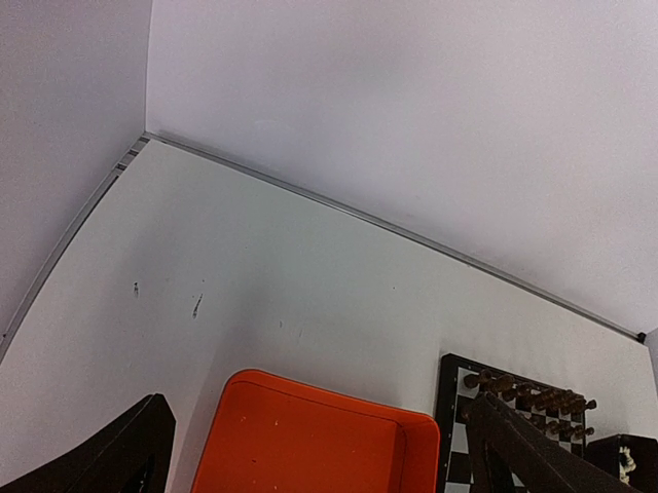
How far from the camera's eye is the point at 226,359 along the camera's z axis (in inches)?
11.66

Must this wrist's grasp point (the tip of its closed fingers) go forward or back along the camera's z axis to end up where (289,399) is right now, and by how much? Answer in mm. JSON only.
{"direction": "forward", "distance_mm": 198}

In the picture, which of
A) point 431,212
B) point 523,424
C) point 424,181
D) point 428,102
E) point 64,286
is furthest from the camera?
point 431,212

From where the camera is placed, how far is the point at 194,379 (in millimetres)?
276

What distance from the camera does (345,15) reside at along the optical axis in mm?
288

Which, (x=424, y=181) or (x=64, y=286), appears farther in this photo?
(x=424, y=181)

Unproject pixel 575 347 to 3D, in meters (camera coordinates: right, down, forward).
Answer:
(0.431, 0.180, 0.462)

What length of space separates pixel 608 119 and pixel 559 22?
0.135 m

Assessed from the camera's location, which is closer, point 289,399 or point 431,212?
point 289,399

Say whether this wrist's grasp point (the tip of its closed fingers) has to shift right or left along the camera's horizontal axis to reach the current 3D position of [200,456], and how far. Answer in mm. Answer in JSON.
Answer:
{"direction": "left", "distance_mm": 96}

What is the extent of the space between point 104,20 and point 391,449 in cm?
48.7

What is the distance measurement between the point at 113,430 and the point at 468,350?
1.338 feet

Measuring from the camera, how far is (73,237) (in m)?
0.307

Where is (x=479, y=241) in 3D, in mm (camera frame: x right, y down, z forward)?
(238, 2, 484)

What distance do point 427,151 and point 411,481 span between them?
352mm

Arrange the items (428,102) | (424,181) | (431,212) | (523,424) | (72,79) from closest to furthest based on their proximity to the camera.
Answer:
(523,424)
(72,79)
(428,102)
(424,181)
(431,212)

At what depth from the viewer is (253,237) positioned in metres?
0.382

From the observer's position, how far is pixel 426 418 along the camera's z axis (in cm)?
26.4

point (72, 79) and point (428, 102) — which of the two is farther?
point (428, 102)

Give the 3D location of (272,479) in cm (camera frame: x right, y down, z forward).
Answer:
(-3.9, 20.1, 24.6)

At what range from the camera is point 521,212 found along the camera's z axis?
1.397ft

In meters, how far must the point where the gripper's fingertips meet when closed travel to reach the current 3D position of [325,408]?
0.227

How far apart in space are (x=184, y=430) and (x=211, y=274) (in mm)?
155

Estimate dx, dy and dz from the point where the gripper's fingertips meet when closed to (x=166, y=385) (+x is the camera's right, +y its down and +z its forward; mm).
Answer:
(-132, 72, 171)

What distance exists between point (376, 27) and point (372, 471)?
1.379 feet

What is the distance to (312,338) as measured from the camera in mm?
337

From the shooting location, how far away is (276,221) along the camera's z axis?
405 mm
